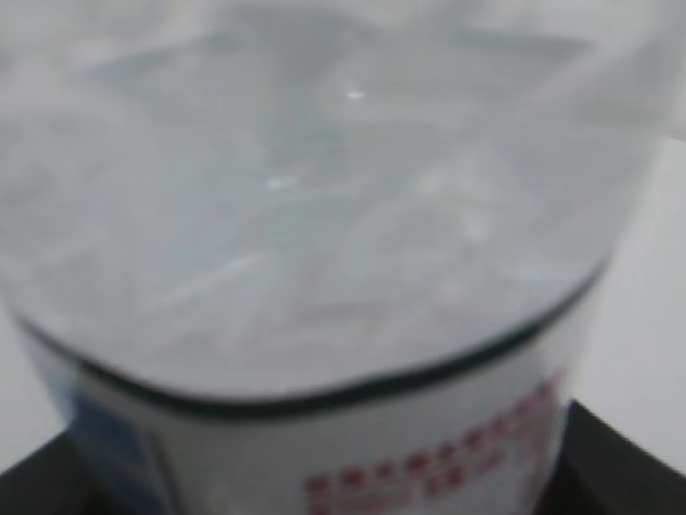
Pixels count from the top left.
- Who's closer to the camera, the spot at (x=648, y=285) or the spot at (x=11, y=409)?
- The spot at (x=11, y=409)
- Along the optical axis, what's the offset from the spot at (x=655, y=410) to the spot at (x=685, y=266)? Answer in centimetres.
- About 6.9 centimeters
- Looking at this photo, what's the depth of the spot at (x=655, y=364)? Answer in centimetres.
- About 28.1 centimeters
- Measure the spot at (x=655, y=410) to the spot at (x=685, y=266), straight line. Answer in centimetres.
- About 10.2 centimeters
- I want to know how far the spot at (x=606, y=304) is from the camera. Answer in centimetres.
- About 30.6 centimeters
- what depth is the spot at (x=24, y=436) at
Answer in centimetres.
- About 24.0 centimeters
